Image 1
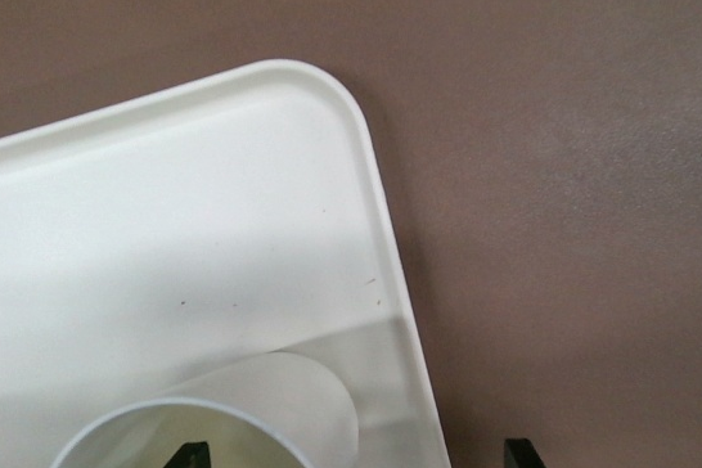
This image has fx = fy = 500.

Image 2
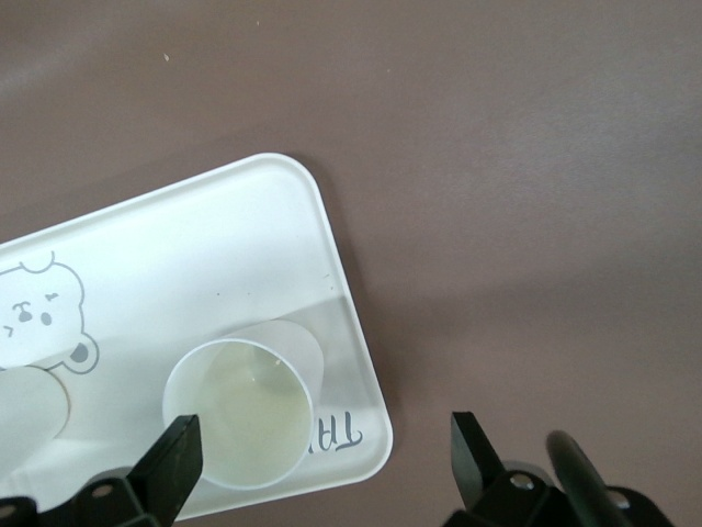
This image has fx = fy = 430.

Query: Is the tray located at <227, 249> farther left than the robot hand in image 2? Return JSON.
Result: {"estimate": true}
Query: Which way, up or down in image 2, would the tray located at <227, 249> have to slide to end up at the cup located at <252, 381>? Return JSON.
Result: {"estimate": "down"}
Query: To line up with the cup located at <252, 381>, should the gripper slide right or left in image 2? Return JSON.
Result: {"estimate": "left"}
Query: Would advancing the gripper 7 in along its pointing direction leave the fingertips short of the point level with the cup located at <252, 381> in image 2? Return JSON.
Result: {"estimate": false}
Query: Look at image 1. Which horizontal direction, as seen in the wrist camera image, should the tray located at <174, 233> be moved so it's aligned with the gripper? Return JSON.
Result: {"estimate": "right"}
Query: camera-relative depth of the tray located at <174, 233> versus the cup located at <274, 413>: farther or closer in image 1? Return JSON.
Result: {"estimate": "farther"}
